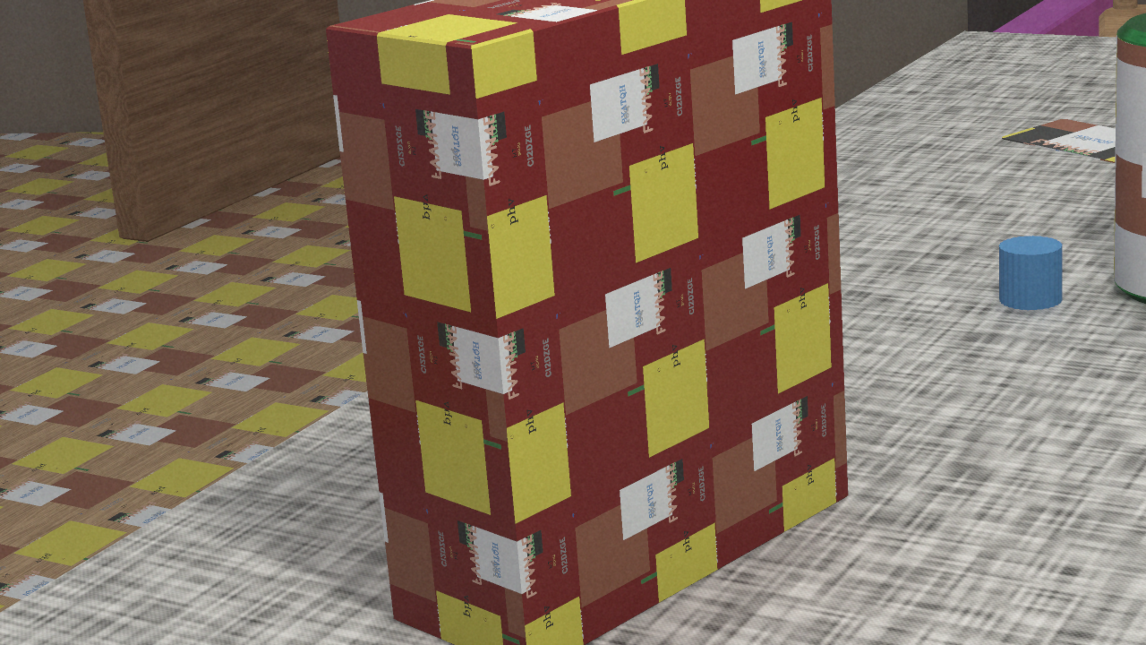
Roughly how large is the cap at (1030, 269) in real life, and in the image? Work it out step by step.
Physical span ≈ 3.4 cm
Edge pixels: (1030, 236), (1030, 309)
Span in the image = 309 − 236 = 73 px
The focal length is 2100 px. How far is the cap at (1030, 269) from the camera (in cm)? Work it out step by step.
Distance = focal length × physical span ÷ span in the image = 2100 × 3.4 ÷ 73 = 97.8 cm
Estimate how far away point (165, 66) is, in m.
3.48
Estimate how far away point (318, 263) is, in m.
3.31
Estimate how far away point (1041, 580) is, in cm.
69.4
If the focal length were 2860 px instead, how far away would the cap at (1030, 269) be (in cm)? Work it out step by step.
Distance = focal length × physical span ÷ span in the image = 2860 × 3.4 ÷ 73 = 133.2 cm
